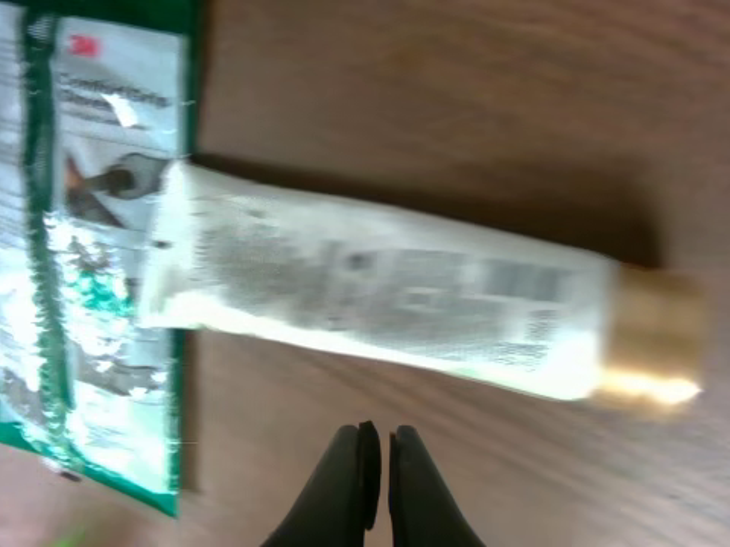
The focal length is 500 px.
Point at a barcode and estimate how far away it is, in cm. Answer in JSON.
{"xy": [517, 280], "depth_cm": 15.6}
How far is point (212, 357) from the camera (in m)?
0.255
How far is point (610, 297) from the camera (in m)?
0.146
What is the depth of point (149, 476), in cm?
28.6
